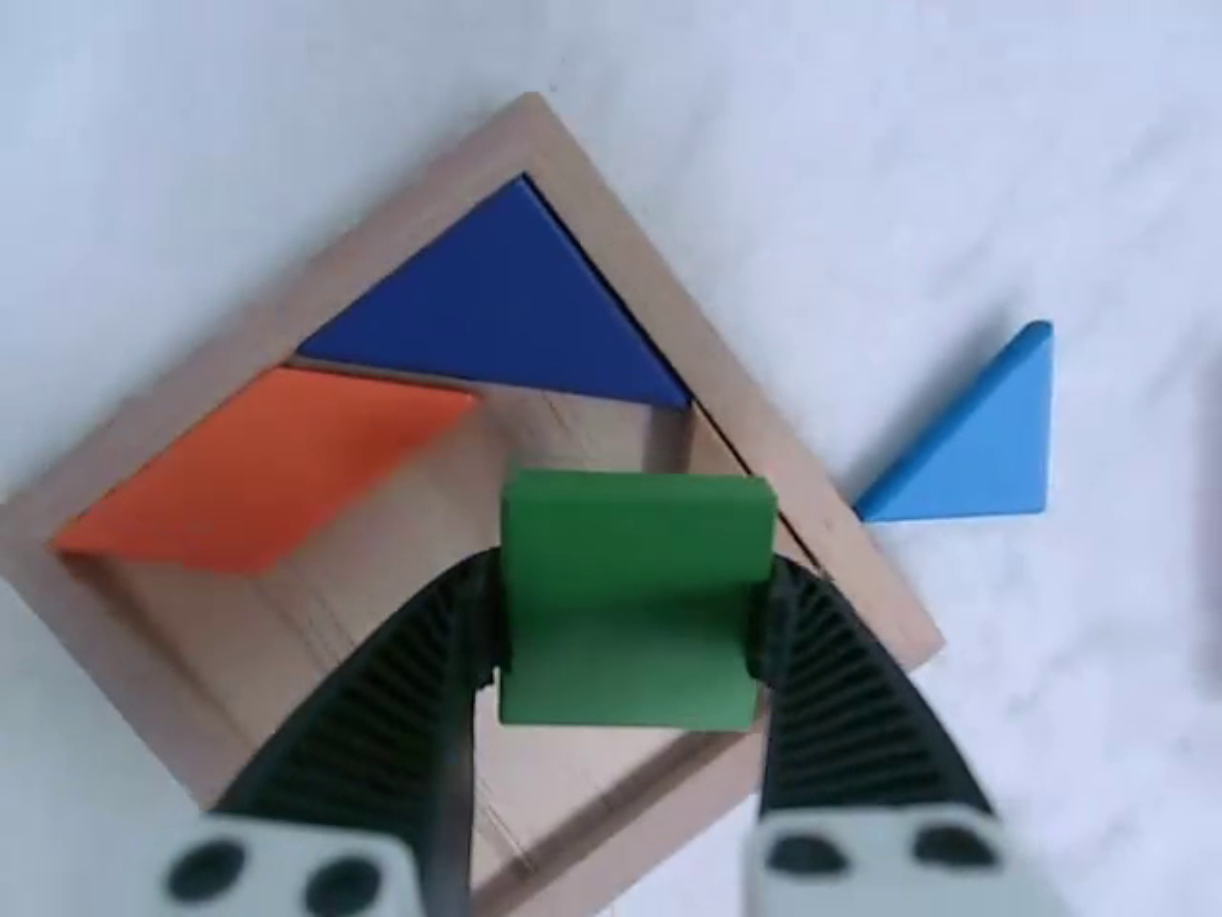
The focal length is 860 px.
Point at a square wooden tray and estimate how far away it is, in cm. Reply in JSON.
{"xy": [134, 629], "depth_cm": 14.9}
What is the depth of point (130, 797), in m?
0.159
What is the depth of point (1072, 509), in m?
0.173
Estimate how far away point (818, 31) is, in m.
0.164
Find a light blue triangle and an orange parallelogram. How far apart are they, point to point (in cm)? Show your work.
Light blue triangle: pixel (974, 440), depth: about 15.7 cm
Orange parallelogram: pixel (258, 469), depth: about 14.7 cm
Difference in the image plane: about 12.5 cm
Depth difference = 15.7 - 14.7 = 1.0 cm
Distance = sqrt(difference in the image plane^2 + depth difference^2) = sqrt(12.5^2 + 1.0^2) = 12.5 cm
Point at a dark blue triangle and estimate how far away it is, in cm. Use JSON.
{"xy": [501, 308], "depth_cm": 14.7}
